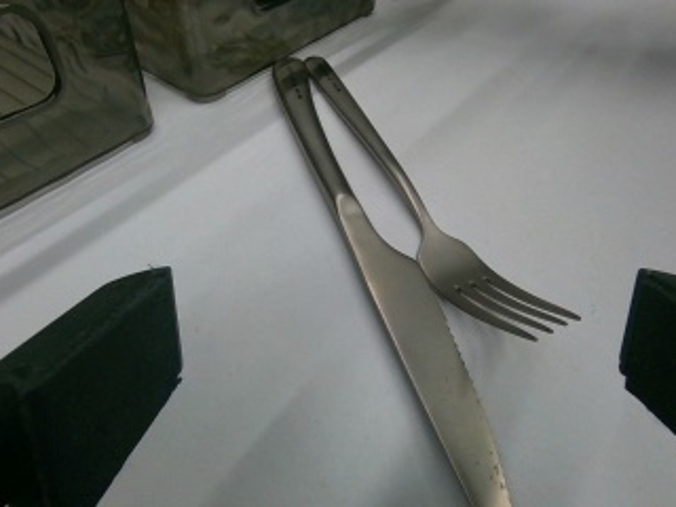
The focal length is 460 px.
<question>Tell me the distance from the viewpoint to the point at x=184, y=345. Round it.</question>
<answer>Approx. 14 cm</answer>
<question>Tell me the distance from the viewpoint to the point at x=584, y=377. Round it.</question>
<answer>Approx. 14 cm</answer>
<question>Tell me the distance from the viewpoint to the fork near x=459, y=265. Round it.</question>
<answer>Approx. 16 cm</answer>
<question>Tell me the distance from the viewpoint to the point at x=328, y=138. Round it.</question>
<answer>Approx. 21 cm</answer>
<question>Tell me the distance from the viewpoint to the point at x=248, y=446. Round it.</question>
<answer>Approx. 12 cm</answer>
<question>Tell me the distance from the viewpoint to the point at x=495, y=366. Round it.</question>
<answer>Approx. 14 cm</answer>
